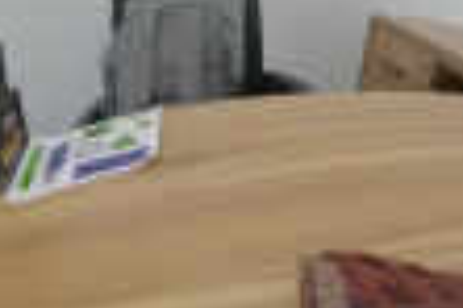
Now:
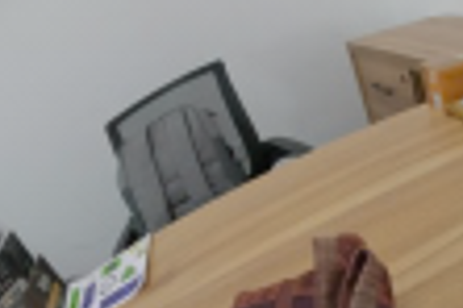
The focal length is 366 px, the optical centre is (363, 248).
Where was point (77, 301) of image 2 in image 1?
[38, 160]
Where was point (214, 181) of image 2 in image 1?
[210, 89]
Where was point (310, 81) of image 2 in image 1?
[311, 35]
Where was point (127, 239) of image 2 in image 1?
[93, 116]
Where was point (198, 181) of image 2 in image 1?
[194, 82]
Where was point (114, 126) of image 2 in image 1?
out of view
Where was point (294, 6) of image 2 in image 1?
out of view
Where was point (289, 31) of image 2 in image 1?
out of view
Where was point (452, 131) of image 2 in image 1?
out of view
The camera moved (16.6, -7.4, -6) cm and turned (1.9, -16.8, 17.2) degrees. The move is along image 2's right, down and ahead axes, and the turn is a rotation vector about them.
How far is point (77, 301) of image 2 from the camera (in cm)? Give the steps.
In image 1: (38, 160)
Lens distortion: too large to triangulate
Depth ≈ 44.4 cm
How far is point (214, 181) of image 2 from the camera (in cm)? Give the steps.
In image 1: (210, 89)
Lens distortion: too large to triangulate
Depth ≈ 86.2 cm
